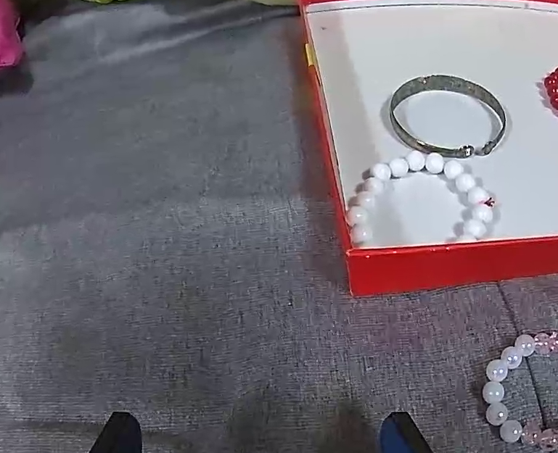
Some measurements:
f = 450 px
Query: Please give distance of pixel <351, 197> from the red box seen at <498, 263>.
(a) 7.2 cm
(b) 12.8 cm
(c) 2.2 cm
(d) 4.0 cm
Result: a
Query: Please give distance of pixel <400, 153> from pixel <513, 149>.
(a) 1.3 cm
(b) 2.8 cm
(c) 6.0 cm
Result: c
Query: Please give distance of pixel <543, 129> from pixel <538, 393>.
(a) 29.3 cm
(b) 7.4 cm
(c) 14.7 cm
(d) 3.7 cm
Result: c
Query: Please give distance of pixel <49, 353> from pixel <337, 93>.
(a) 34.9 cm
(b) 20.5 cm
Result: b
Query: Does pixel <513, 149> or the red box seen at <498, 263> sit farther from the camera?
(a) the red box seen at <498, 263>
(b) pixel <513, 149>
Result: b
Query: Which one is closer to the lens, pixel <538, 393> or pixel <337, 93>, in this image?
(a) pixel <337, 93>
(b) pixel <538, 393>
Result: b
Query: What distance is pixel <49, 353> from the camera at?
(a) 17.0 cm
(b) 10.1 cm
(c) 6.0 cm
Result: a
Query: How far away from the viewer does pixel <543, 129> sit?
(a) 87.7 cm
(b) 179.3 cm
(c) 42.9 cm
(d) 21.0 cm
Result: d
